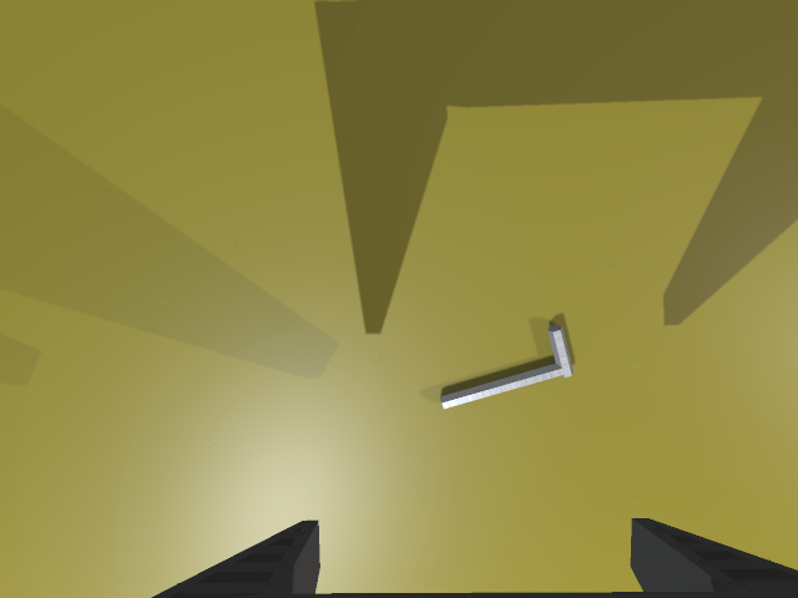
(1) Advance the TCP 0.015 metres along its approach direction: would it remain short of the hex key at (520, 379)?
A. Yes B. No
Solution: A
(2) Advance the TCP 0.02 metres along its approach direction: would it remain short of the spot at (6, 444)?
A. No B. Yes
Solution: B
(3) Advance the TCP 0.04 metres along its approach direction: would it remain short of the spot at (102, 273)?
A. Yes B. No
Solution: B
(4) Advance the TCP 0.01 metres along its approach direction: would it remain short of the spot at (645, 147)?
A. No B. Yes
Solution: B
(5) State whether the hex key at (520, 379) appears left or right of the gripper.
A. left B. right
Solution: B
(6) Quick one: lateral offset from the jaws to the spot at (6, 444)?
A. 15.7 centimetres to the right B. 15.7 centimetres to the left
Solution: B
